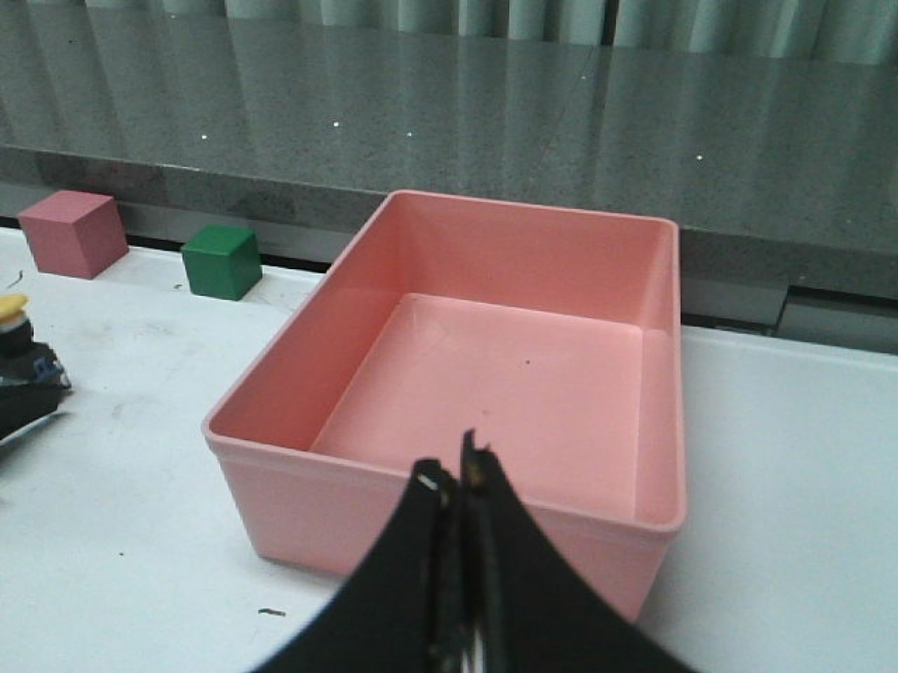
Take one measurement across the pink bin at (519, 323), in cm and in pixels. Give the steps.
Physical span ≈ 23.7 cm
Opposite edges: (258, 358), (681, 424)
Span in pixels = √((681 - 258)² + (424 - 358)²) = 428 px
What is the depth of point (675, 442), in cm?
34.9
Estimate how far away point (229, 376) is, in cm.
54.8
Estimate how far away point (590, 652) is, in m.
0.063
